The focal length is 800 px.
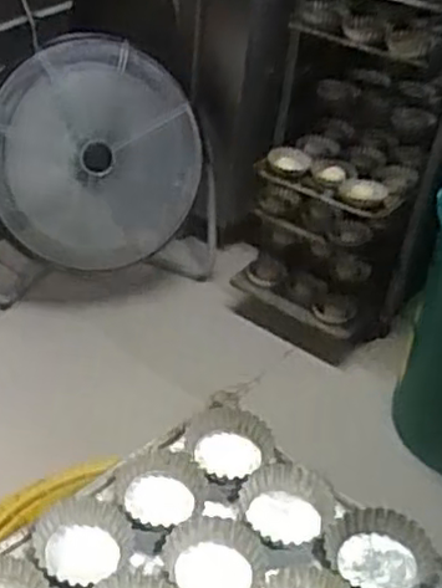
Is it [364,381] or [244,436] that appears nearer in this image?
[244,436]

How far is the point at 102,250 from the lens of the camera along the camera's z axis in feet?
6.09

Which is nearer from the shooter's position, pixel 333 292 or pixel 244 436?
pixel 244 436

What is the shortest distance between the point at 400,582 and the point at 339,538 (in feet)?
0.24

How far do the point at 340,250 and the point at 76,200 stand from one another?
593mm

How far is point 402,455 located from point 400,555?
39.60 inches

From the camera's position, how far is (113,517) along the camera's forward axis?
795 mm

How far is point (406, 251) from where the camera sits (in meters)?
1.82

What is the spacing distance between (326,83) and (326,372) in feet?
2.12

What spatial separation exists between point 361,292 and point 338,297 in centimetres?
5.4

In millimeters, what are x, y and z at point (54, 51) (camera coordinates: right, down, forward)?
(-355, -507, 1730)

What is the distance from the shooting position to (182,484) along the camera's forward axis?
0.87 meters

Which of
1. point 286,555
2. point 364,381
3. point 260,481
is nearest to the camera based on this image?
point 286,555

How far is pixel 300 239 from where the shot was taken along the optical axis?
1.86 m

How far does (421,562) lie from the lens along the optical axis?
2.581ft

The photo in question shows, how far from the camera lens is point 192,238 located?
2152 mm

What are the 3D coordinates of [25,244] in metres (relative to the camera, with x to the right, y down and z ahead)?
(-0.465, -0.117, 1.893)

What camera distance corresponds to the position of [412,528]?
31.97 inches

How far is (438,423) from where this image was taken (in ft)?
5.67

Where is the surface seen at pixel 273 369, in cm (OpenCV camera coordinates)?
(12.2, 18.3, 192.0)

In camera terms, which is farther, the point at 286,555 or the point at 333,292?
the point at 333,292

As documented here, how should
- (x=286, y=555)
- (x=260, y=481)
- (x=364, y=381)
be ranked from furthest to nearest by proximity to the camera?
1. (x=364, y=381)
2. (x=260, y=481)
3. (x=286, y=555)

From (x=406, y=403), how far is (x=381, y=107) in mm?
666
